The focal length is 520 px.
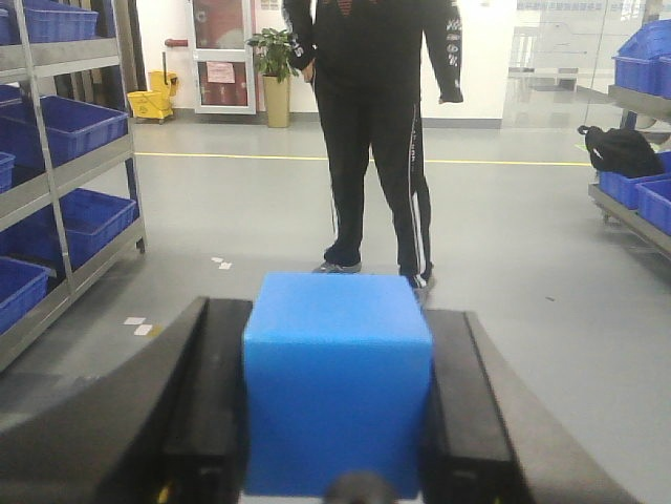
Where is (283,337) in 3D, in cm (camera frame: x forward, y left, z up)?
(8.7, 0.7, -1.9)

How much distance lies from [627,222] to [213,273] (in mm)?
1885

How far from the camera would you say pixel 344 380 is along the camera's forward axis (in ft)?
0.289

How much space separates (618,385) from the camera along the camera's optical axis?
61.70 inches

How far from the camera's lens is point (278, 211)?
290.5 centimetres

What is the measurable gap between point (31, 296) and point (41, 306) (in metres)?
0.059

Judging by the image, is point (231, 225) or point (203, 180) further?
point (203, 180)

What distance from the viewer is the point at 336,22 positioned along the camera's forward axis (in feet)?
5.593

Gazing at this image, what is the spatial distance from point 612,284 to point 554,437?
240.9cm

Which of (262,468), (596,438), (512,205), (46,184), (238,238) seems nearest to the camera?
(262,468)

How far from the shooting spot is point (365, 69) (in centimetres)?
173.4

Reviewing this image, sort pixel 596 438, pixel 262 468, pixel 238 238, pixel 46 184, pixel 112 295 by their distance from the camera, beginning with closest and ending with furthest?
pixel 262 468 → pixel 596 438 → pixel 46 184 → pixel 112 295 → pixel 238 238

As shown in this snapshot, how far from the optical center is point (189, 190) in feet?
10.590

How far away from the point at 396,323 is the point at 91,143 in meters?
2.132

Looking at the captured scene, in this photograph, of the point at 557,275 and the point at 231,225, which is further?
the point at 231,225

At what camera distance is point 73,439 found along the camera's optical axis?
0.066 m

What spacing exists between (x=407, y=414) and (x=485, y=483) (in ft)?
0.065

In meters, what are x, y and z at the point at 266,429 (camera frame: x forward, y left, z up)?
(0.092, 0.010, -0.036)

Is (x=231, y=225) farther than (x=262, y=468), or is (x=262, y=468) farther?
(x=231, y=225)

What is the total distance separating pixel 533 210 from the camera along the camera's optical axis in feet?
9.737

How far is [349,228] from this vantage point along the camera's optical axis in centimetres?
210.4

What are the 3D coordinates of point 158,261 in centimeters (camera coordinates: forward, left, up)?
(231.3, 73.2, -15.7)

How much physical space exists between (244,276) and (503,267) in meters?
1.143
